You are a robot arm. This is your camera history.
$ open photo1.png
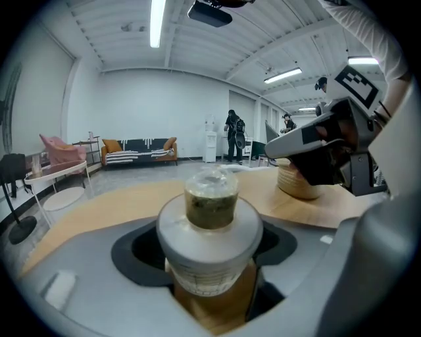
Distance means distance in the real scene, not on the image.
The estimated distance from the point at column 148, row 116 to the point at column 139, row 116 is 0.23 m.
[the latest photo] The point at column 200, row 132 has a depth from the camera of 3.01 m.
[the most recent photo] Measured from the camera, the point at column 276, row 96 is 3.47 m away.
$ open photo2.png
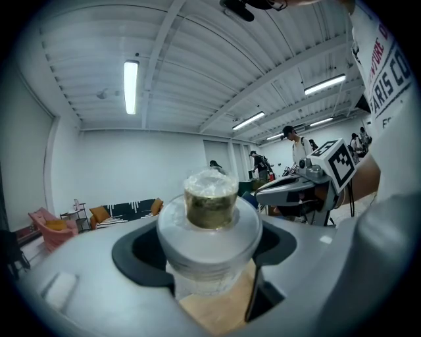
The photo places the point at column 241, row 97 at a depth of 2.01 m.
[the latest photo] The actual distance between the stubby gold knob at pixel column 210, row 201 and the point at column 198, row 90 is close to 2.45 m.
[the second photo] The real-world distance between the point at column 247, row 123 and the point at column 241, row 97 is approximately 1.15 m.
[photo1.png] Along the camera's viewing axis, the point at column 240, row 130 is 2.72 m out.
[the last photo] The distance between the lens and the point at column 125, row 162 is 2.25 m.
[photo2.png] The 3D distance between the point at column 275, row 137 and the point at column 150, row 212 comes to 6.87 m.
